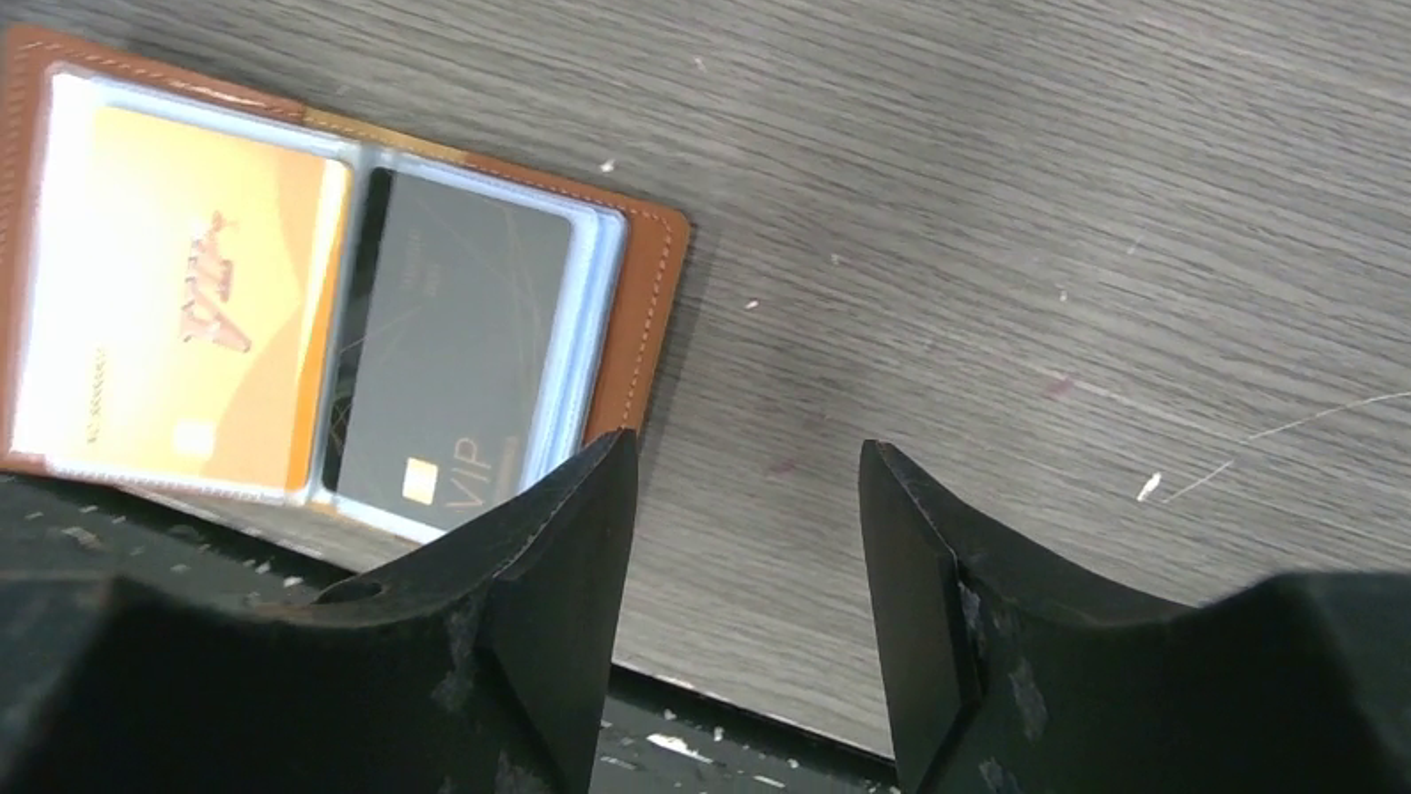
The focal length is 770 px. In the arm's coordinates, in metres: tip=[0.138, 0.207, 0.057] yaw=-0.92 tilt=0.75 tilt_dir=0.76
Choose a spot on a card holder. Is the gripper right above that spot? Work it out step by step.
Card holder: at (335, 314)
Going straight down, the gripper lands at: (763, 410)
Error right in the picture ≈ -0.104 m
Error up in the picture ≈ 0.025 m
Picture right, in the arm's axes = (cos(yaw), sin(yaw)) = (cos(-0.92), sin(-0.92)) = (0.606, -0.796)
Picture up, in the arm's axes = (-sin(yaw), cos(yaw)) = (0.796, 0.606)
Move = error right × picture right + error up × picture up = -0.104 × (0.606, -0.796) + 0.025 × (0.796, 0.606) = (-0.043, 0.098) m
New position = tip + move = (0.138, 0.207) + (-0.043, 0.098) = (0.095, 0.305) m
Length of the move = √((-0.043)² + 0.098²) = 0.107 m
Lined up (within 0.02 m)? 0.107 ≥ 0.02, so no
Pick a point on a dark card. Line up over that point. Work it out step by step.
Dark card: at (445, 328)
Going straight down, the gripper lands at: (763, 410)
Error right in the picture ≈ -0.076 m
Error up in the picture ≈ 0.022 m
Picture right, in the arm's axes = (cos(yaw), sin(yaw)) = (cos(-0.92), sin(-0.92)) = (0.606, -0.796)
Picture up, in the arm's axes = (-sin(yaw), cos(yaw)) = (0.796, 0.606)
Move = error right × picture right + error up × picture up = -0.076 × (0.606, -0.796) + 0.022 × (0.796, 0.606) = (-0.029, 0.074) m
New position = tip + move = (0.138, 0.207) + (-0.029, 0.074) = (0.109, 0.281) m
Length of the move = √((-0.029)² + 0.074²) = 0.079 m
Lined up before the move (within 0.02 m)? 0.079 ≥ 0.02, so no
